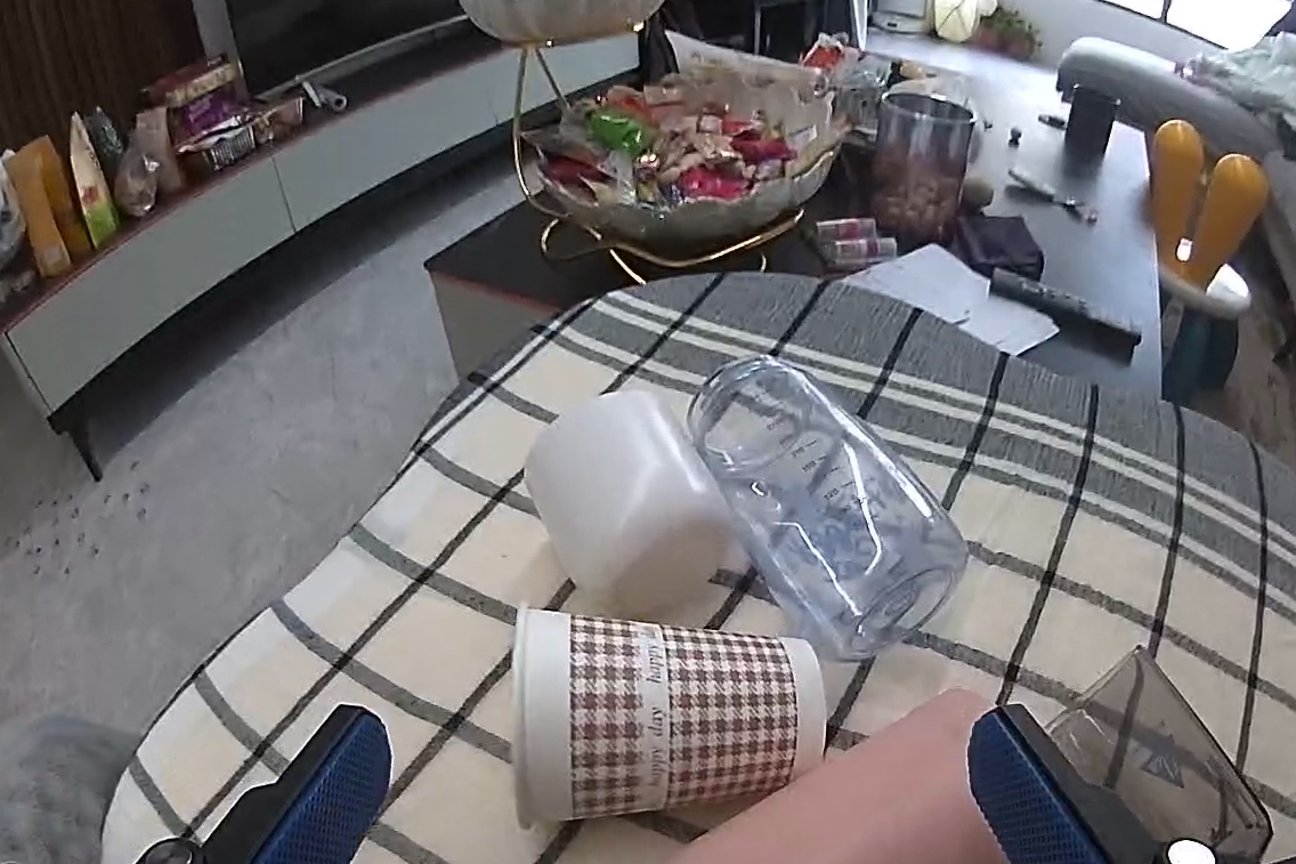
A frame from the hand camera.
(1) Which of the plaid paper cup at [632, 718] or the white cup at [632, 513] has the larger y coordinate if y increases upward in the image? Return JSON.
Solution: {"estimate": "the white cup"}
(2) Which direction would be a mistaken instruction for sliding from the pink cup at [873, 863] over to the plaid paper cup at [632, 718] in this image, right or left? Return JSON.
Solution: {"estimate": "right"}
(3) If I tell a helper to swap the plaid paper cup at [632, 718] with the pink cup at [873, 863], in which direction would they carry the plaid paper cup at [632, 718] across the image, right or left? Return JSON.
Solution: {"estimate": "right"}
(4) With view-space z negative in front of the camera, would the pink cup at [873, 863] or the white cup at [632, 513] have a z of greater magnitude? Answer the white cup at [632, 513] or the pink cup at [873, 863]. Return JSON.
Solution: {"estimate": "the white cup"}
